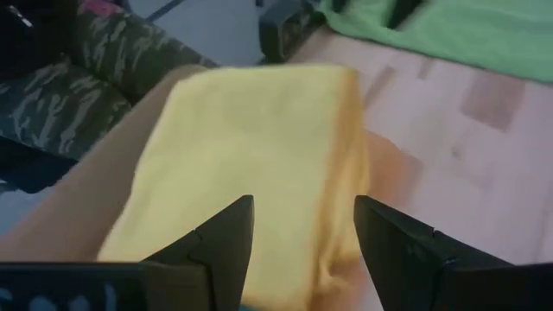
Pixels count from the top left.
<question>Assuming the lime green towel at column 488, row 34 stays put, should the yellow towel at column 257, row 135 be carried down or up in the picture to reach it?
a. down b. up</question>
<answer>b. up</answer>
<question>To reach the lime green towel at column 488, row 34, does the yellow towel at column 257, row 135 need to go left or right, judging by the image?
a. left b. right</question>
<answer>b. right</answer>
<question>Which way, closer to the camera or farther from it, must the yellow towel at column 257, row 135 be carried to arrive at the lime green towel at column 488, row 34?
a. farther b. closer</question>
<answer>a. farther</answer>
